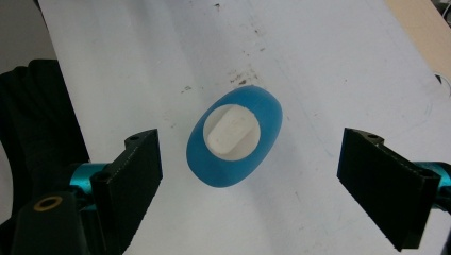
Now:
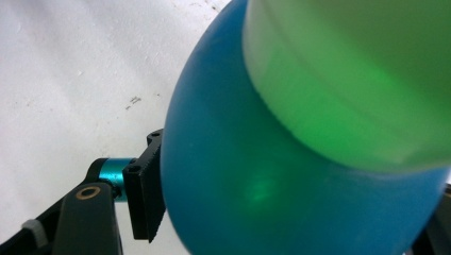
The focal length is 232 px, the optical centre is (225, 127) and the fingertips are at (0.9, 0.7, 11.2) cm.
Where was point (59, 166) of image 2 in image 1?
[138, 117]
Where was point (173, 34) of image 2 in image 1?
[222, 47]
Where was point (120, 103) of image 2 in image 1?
[178, 88]
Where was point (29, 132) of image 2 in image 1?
[126, 93]
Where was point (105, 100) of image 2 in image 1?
[170, 83]
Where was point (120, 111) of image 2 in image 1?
[177, 93]
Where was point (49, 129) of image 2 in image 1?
[136, 94]
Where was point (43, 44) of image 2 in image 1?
[141, 37]
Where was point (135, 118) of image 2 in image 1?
[185, 100]
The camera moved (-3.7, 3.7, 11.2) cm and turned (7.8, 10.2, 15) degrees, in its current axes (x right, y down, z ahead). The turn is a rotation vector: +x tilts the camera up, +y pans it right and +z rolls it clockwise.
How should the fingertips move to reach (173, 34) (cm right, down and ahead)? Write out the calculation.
In image 1: (222, 47)
Lens distortion: small
Corrected for the turn = (222, 47) rotated by (-7.8, -10.2, -15) degrees = (165, 88)
Parallax in y = 88 − 34 = 54 px
Pixels from centre = 88 − 127 = -39 px
Depth = (focal length × move down − pixels from centre × move ahead) ÷ parallax = (232 × 3.7 − (-39) × 11.2) ÷ 54 = (858.4 − (-436.8)) ÷ 54 = 1295.2 ÷ 54 = 24.0 cm
Right of the camera = (x − centre x) × depth ÷ focal length = (173 − 225) × 24.0 ÷ 232 = -5.4 cm
Down from the camera = (y − centre y) × depth ÷ focal length = (34 − 127) × 24.0 ÷ 232 = -9.6 cm
From the fingertips = (right, down, depth) − fingertips = (-5.4, -9.6, 24.0) − (0.9, 0.7, 11.2) = (-6.3, -10.3, 12.8) cm
Is that point where the fingertips would close? no
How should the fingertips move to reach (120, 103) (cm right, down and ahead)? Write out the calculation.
In image 1: (178, 88)
Lens distortion: small
Corrected for the turn = (178, 88) rotated by (-7.8, -10.2, -15) degrees = (129, 138)
Parallax in y = 138 − 103 = 35 px
Pixels from centre = 138 − 127 = 11 px
Depth = (focal length × move down − pixels from centre × move ahead) ÷ parallax = (232 × 3.7 − 11 × 11.2) ÷ 35 = (858.4 − 123.2) ÷ 35 = 735.2 ÷ 35 = 21.0 cm
Right of the camera = (x − centre x) × depth ÷ focal length = (120 − 225) × 21.0 ÷ 232 = -9.5 cm
Down from the camera = (y − centre y) × depth ÷ focal length = (103 − 127) × 21.0 ÷ 232 = -2.2 cm
From the fingertips = (right, down, depth) − fingertips = (-9.5, -2.2, 21.0) − (0.9, 0.7, 11.2) = (-10.4, -2.9, 9.8) cm
Is that point where the fingertips would close? no
